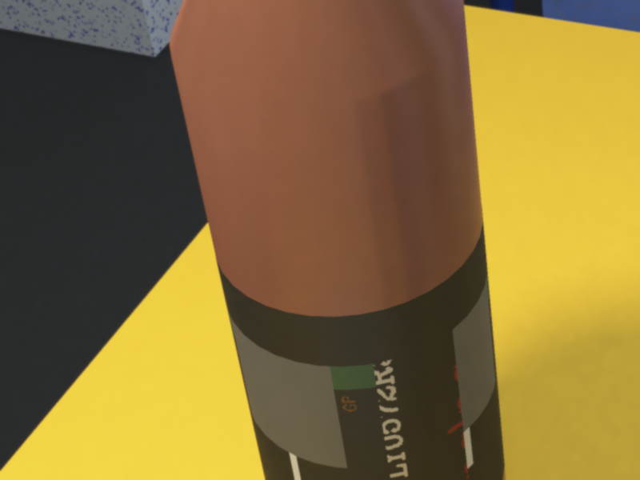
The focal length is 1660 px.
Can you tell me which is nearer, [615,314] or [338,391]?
[338,391]

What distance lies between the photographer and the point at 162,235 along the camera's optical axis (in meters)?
2.100

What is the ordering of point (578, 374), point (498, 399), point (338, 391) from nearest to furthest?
1. point (338, 391)
2. point (498, 399)
3. point (578, 374)

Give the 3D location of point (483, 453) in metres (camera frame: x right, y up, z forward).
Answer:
(0.056, -0.073, 0.572)

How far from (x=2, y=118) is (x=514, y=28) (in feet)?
5.107

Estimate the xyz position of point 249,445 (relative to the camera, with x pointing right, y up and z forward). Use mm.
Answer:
(-29, -85, 686)

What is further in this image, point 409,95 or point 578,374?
point 578,374

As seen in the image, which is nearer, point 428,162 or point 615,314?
point 428,162

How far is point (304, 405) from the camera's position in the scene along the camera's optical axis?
0.536m

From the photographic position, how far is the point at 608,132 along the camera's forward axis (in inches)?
32.23

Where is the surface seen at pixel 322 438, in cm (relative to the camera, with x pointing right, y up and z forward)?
(0.1, -6.5, 54.4)

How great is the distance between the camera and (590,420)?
2.203 ft

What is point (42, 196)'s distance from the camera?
2.198 metres

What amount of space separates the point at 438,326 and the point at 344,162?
0.251ft

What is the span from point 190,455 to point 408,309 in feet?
0.673

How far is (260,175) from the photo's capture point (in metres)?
0.478

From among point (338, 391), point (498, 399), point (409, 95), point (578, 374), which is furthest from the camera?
point (578, 374)

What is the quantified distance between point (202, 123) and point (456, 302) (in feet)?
0.334

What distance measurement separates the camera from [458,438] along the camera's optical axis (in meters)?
0.555

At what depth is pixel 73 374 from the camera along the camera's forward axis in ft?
6.303

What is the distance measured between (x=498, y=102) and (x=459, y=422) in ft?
1.082

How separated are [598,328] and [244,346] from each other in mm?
222

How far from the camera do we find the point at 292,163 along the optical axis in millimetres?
471
